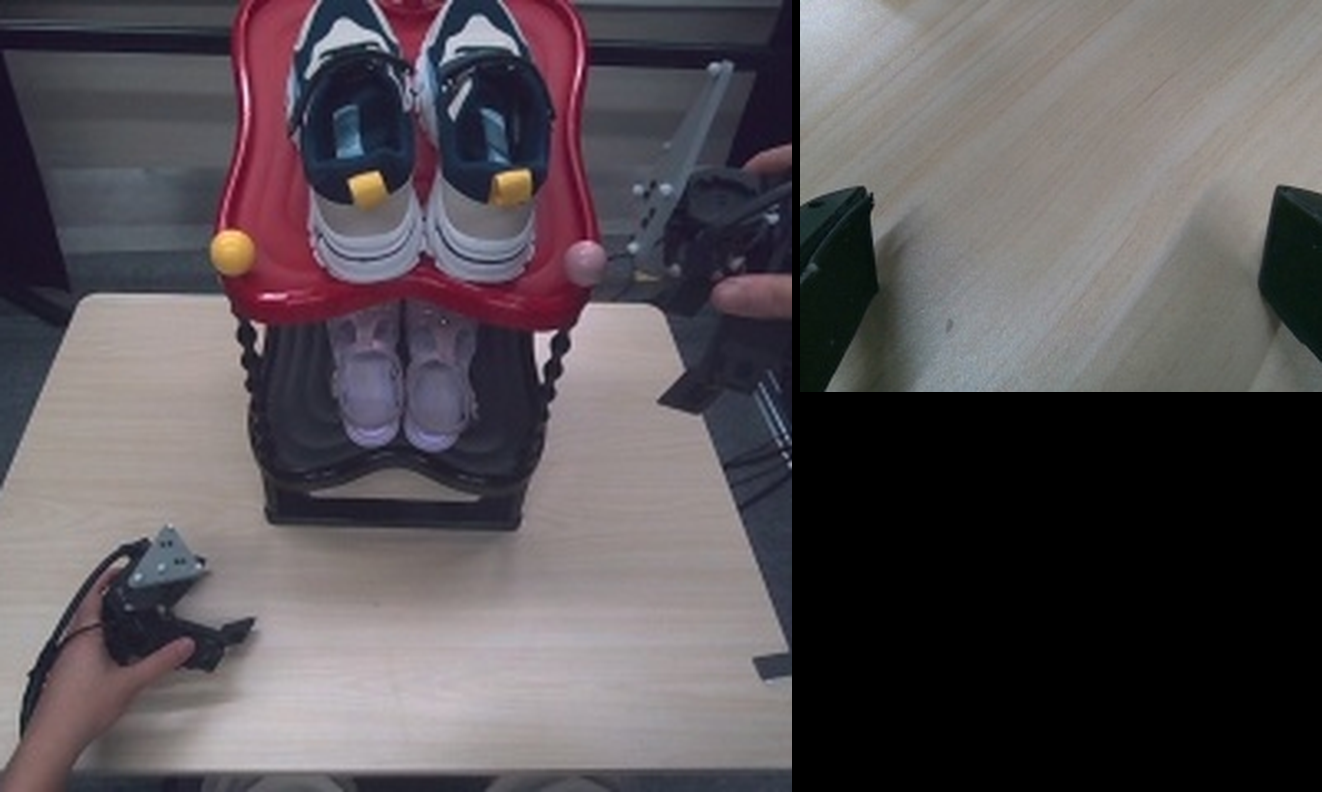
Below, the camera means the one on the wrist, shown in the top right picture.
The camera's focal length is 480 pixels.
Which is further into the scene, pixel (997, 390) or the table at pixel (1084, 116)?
The table at pixel (1084, 116).
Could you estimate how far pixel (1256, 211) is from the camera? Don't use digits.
Twelve centimetres.
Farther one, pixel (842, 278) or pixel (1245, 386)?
Pixel (1245, 386).
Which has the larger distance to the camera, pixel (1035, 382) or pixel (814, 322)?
Pixel (1035, 382).
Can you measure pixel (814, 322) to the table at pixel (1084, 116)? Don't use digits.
Eight centimetres.
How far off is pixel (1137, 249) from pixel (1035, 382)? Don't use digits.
Four centimetres.
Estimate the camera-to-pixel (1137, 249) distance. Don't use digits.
Eleven centimetres.
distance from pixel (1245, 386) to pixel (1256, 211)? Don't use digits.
Four centimetres.
